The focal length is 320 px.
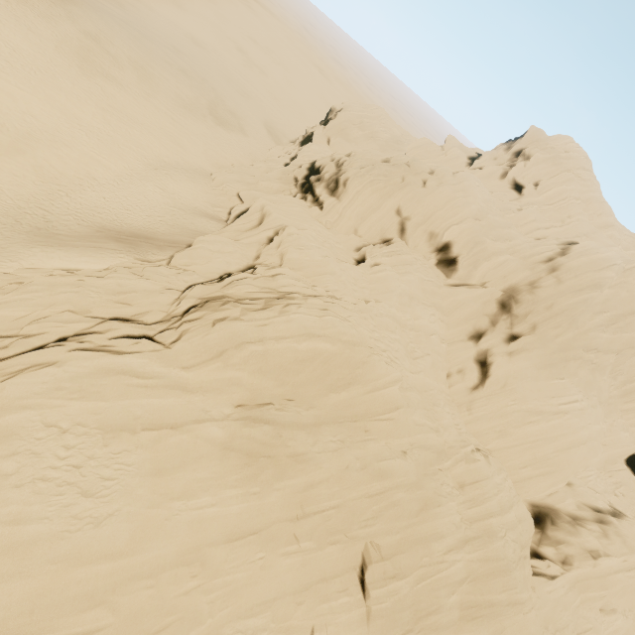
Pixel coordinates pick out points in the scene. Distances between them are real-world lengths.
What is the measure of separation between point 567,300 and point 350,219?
17.9 m

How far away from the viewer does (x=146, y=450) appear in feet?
37.9

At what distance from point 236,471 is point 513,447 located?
18943 mm

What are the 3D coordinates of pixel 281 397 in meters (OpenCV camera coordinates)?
(-1.67, 3.69, 14.67)

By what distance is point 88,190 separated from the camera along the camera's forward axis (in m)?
27.5

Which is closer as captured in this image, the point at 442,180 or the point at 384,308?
the point at 384,308

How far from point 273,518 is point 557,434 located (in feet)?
62.7

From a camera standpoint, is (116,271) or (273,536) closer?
(273,536)

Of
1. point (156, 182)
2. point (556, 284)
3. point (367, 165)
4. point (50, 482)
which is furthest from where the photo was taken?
point (156, 182)

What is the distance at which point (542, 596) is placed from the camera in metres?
18.9

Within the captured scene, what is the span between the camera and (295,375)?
47.7 ft

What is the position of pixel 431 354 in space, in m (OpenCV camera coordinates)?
(7.90, 2.59, 22.08)

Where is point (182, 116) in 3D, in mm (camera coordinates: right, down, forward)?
(-17702, -26262, 41500)

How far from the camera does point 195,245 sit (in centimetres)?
2150

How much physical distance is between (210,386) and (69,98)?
1330 inches

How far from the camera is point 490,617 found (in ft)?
50.8

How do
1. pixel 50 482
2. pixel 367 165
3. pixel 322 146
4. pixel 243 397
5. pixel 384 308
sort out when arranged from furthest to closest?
pixel 322 146 > pixel 367 165 > pixel 384 308 > pixel 243 397 > pixel 50 482

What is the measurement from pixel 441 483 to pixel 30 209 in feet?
109

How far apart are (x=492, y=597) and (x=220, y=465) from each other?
15.2 m

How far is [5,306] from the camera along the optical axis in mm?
14273

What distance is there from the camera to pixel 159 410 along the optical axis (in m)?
12.0

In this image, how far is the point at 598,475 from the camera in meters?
28.0

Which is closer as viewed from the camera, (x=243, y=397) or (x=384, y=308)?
(x=243, y=397)
